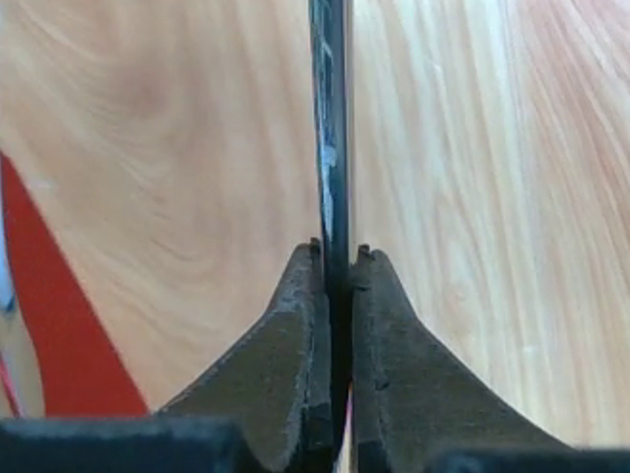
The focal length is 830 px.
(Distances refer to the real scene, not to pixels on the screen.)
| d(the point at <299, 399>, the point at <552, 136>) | 0.187 m |
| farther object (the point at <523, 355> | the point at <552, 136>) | the point at <523, 355> |
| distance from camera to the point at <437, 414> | 0.078 m |
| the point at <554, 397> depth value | 0.295 m |
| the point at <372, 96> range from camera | 0.246 m |
